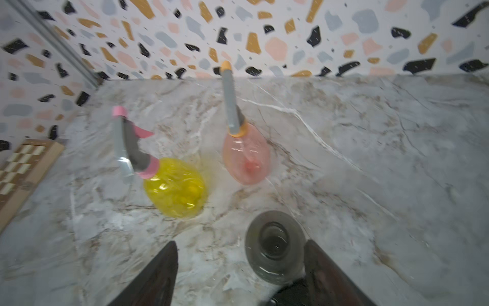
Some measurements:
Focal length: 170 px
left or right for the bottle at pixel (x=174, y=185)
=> left
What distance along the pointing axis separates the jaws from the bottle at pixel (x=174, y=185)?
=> roughly 15.1cm
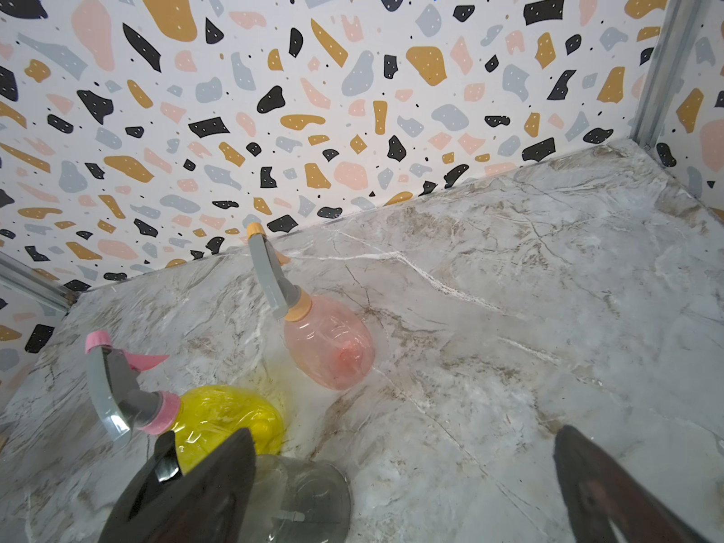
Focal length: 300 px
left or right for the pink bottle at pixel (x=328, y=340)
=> left
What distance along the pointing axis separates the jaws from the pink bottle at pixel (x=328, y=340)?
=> roughly 19.1cm
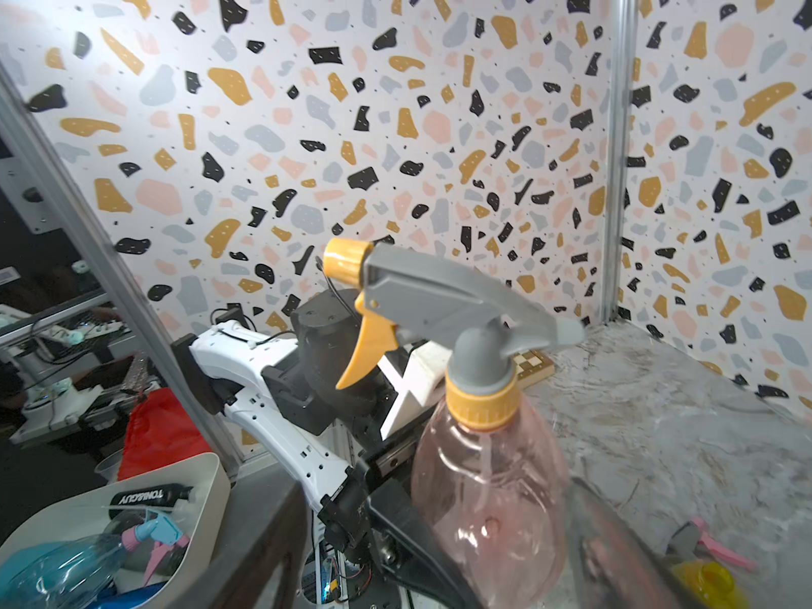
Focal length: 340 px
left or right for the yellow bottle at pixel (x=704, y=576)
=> right
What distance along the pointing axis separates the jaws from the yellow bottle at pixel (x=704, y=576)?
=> roughly 13.7cm
